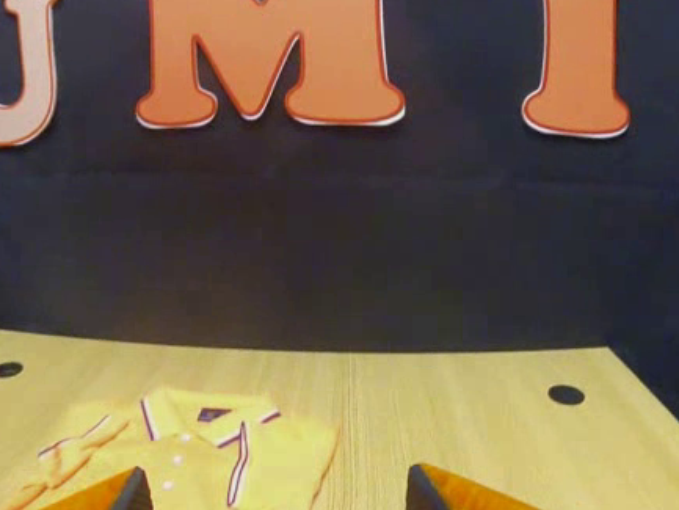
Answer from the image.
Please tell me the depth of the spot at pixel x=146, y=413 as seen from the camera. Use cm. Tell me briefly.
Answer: About 52.8 cm from the camera.
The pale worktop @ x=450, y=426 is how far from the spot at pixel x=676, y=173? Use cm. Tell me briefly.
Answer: Roughly 49.5 cm.
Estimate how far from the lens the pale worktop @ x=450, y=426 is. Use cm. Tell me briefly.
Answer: It's about 52.7 cm away.
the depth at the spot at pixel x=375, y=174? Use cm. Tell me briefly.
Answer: It's 63.2 cm away.
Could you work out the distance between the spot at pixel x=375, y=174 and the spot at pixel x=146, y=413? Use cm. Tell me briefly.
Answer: That's roughly 43.5 cm.
